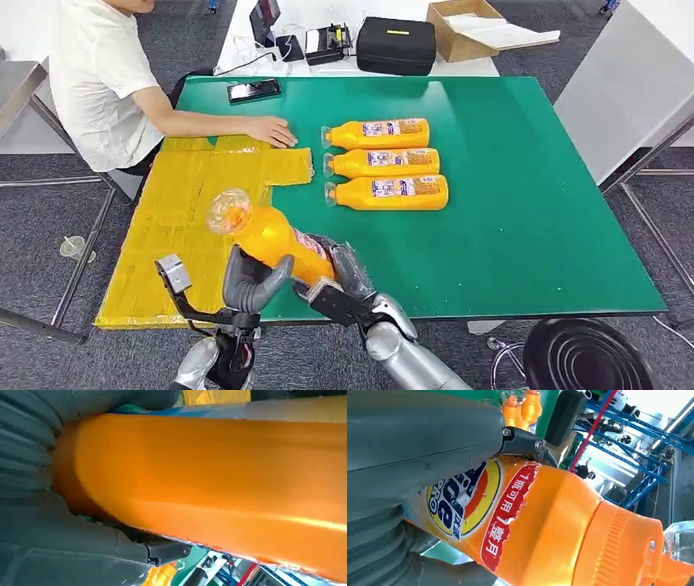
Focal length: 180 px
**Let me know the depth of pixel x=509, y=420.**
Around 0.422 m.

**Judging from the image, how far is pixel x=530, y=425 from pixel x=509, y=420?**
Around 0.112 m.

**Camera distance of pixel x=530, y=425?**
Around 0.517 m.

